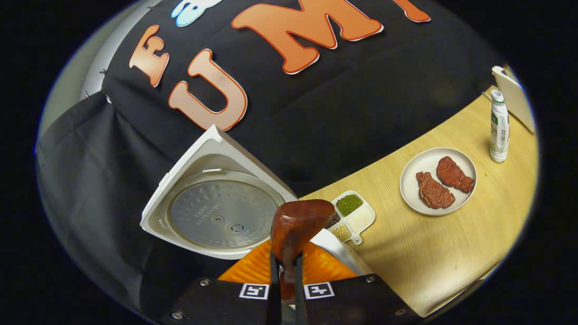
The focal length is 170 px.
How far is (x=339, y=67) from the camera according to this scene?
0.394 m

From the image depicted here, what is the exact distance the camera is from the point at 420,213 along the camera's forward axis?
0.285 m

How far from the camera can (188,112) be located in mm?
517

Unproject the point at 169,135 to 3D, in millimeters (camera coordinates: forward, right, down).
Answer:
(589, -516, -133)

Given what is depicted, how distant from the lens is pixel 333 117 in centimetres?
51.0

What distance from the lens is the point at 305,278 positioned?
77 mm

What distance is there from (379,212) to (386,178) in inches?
4.96

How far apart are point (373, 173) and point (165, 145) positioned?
2.836 feet

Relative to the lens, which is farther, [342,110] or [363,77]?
[342,110]

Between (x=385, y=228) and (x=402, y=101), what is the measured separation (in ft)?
1.426

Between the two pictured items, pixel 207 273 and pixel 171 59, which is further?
pixel 207 273

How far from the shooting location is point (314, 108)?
0.497 meters

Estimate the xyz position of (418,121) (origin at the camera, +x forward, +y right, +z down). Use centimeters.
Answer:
(45.3, 46.3, -16.3)

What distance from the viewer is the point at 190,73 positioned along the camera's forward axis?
41.1cm

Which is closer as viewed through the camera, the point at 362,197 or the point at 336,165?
the point at 362,197

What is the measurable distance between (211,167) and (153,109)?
2.037 ft

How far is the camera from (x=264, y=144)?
0.609 meters

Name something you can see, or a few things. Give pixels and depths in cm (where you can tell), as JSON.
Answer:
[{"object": "spoon", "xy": [298, 228], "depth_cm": 8.0}, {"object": "table", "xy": [446, 249]}, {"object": "white bottle", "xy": [498, 126]}]
